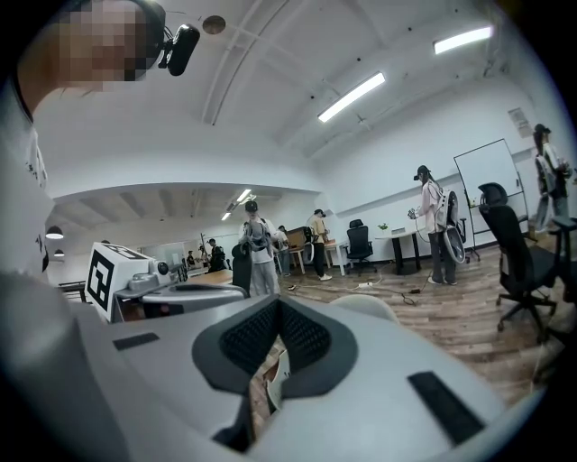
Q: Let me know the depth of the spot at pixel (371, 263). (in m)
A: 2.75 m
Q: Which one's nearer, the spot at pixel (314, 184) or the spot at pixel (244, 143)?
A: the spot at pixel (244, 143)
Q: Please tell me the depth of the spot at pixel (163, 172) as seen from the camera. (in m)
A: 1.31 m
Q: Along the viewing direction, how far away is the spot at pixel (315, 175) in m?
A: 3.18 m
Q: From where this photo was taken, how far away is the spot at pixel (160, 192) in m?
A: 3.19 m
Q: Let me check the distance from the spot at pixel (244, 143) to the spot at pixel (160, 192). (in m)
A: 3.23 m
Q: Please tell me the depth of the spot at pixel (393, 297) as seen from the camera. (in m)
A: 1.34 m
